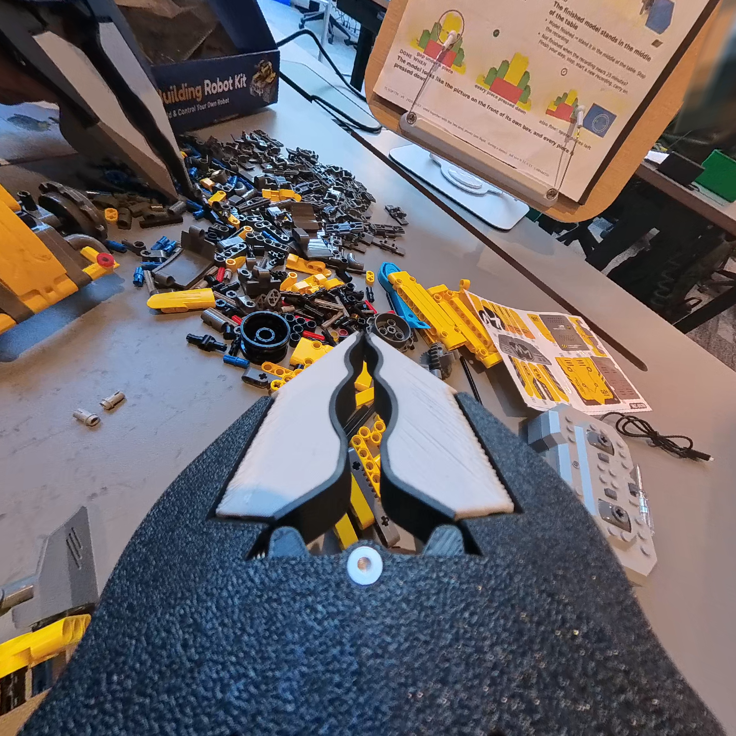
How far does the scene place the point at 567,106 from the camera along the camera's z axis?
35.6cm

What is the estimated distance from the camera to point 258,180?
305 mm

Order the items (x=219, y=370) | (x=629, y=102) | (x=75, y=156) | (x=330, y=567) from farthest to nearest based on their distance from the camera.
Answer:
(x=629, y=102)
(x=75, y=156)
(x=219, y=370)
(x=330, y=567)

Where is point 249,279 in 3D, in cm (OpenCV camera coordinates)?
(-8.8, -6.6, 23.1)

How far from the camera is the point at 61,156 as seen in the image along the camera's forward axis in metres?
0.26

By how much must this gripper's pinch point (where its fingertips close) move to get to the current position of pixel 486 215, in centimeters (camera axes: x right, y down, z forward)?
(17.6, -21.3, 30.6)

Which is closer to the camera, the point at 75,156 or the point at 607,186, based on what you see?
the point at 75,156

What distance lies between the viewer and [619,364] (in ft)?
1.12

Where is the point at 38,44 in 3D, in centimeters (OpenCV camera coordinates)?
(-18.8, -18.4, 17.6)

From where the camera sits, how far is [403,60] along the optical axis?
0.36 metres

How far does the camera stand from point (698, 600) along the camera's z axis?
203mm

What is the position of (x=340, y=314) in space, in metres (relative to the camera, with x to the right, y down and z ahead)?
(-0.021, -0.042, 0.244)

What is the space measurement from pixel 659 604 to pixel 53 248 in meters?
0.41

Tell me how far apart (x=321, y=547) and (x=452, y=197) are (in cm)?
47.9

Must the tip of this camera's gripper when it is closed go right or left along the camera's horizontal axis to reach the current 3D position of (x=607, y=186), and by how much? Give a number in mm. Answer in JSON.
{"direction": "right", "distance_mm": 292}

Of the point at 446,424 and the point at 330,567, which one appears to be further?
the point at 446,424

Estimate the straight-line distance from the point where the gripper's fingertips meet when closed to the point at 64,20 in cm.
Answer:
28.8

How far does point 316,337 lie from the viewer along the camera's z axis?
225 millimetres

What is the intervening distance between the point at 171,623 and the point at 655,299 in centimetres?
179.0

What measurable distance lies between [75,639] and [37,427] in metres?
0.10

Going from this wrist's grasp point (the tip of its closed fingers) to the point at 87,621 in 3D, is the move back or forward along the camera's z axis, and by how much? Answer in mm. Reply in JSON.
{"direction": "back", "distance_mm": 43}

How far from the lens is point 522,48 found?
1.125ft

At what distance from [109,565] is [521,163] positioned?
50.4 cm

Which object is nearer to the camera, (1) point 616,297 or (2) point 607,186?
(2) point 607,186

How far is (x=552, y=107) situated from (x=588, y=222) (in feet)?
7.00

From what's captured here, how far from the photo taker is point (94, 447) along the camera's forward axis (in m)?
0.15

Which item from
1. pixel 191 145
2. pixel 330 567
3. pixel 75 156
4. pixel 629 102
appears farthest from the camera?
pixel 629 102
